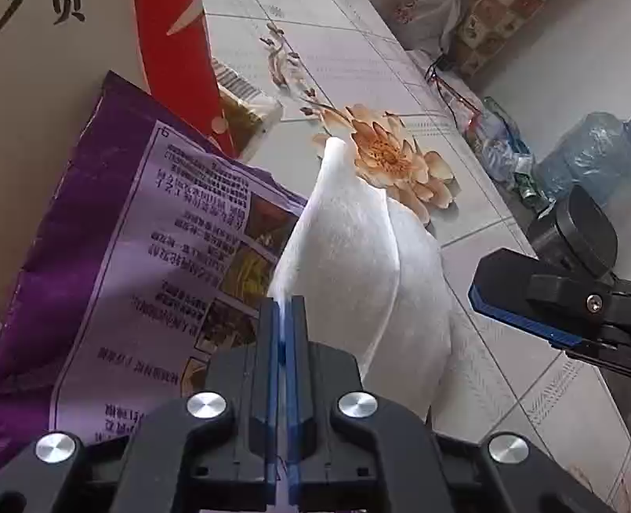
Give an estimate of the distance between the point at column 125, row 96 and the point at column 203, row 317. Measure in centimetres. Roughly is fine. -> 7 cm
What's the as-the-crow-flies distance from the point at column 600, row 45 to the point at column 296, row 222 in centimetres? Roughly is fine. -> 173 cm
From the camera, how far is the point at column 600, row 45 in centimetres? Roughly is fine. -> 137 cm
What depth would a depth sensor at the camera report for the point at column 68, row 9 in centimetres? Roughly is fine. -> 11 cm
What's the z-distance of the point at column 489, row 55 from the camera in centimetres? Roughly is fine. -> 159 cm
